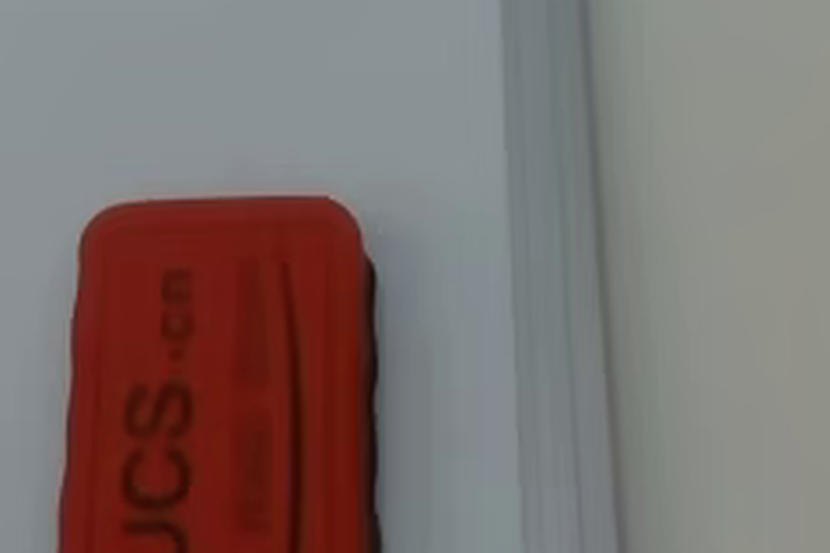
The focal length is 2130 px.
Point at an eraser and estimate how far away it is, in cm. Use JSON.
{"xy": [208, 488], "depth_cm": 39.2}
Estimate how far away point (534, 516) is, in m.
0.397
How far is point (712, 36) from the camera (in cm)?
45.4
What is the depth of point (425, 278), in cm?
43.0
